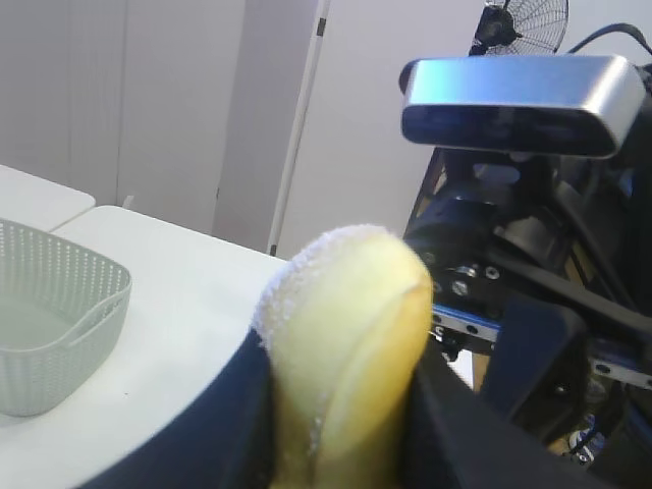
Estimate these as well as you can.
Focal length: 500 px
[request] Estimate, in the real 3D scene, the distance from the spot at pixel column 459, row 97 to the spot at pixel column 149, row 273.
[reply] 55.1 cm
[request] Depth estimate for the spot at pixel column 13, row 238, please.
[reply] 54.1 cm
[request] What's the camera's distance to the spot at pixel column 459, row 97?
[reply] 20.4 cm
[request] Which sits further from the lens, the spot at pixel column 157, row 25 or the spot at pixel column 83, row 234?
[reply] the spot at pixel column 157, row 25
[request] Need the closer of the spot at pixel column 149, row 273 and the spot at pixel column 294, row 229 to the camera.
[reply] the spot at pixel column 149, row 273
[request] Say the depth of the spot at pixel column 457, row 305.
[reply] 21.9 cm
